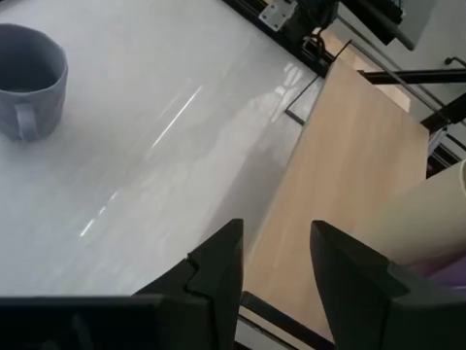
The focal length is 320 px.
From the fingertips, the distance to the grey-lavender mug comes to 390 mm.
